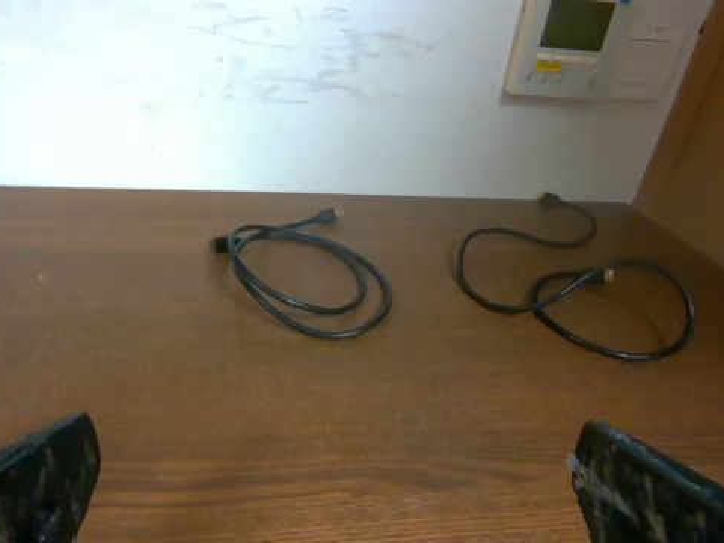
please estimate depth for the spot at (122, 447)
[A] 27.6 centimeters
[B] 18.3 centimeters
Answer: A
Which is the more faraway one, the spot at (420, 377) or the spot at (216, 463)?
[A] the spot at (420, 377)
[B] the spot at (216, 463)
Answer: A
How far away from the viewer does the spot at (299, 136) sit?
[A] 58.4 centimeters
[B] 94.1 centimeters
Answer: A
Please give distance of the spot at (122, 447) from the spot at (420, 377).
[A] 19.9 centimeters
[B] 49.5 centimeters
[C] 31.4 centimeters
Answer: A
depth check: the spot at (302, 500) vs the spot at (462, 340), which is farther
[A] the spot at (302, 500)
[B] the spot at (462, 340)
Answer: B
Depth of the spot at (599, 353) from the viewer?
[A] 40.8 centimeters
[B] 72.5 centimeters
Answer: A
